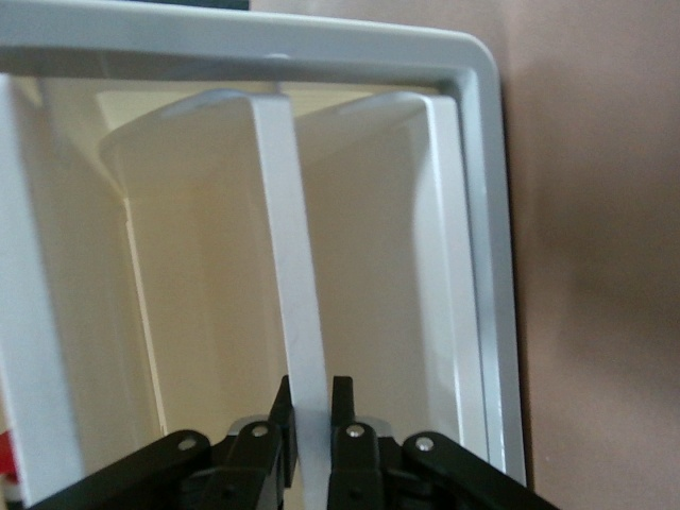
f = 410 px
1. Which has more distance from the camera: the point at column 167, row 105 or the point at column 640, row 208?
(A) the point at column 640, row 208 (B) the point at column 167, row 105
(B) the point at column 167, row 105
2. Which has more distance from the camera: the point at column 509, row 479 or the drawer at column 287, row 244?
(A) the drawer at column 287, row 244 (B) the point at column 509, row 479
(A) the drawer at column 287, row 244
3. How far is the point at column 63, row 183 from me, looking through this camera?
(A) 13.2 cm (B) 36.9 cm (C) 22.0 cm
(A) 13.2 cm
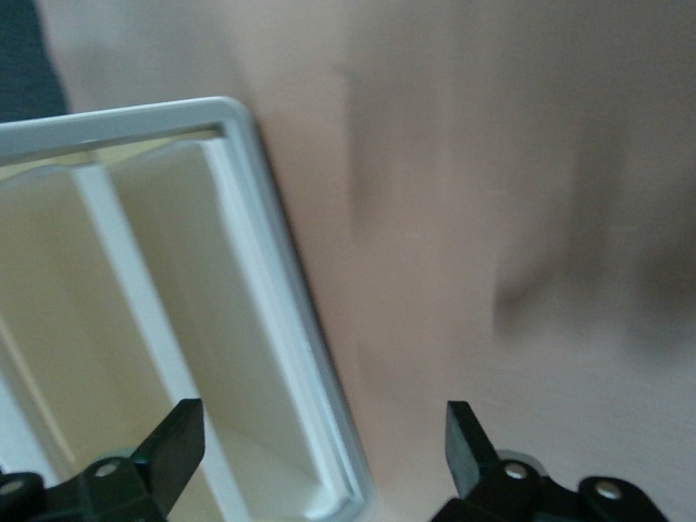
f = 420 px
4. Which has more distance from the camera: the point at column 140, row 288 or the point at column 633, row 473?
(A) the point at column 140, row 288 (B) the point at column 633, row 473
(A) the point at column 140, row 288
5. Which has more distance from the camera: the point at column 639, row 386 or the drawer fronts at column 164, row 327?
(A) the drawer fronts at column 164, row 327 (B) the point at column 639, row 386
(A) the drawer fronts at column 164, row 327
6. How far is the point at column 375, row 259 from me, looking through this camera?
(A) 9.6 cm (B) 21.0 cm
(B) 21.0 cm
